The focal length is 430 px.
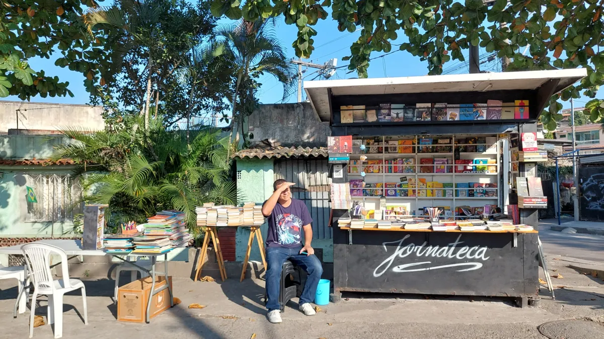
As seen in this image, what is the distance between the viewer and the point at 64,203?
9.10 meters

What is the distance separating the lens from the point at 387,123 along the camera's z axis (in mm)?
6059

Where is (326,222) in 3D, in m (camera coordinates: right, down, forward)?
(0.52, 1.12, 8.99)

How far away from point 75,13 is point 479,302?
820 centimetres

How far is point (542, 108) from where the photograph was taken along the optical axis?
571 centimetres

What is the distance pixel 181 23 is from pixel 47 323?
712cm

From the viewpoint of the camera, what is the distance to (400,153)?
295 inches

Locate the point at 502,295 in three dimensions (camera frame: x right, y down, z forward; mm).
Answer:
(2608, 1647, 5543)

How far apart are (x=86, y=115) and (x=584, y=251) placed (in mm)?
19642

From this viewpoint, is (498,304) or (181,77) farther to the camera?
(181,77)

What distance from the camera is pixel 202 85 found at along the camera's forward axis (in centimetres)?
1038

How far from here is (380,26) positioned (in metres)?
6.97

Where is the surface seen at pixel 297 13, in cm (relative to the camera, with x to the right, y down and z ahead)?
(-6, -208, 566)

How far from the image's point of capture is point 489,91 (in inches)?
239

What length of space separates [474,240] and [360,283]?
5.32 feet

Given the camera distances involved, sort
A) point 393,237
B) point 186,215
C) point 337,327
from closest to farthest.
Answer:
point 337,327, point 393,237, point 186,215

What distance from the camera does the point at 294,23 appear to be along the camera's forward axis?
5.84 meters

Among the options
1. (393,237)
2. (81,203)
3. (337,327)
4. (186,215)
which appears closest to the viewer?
(337,327)

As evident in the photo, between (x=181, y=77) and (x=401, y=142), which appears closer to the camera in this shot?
(x=401, y=142)

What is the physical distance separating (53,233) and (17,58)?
459cm

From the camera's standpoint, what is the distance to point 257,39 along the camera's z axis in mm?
9461

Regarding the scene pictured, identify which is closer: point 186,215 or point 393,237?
point 393,237

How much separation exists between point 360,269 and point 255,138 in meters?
5.55
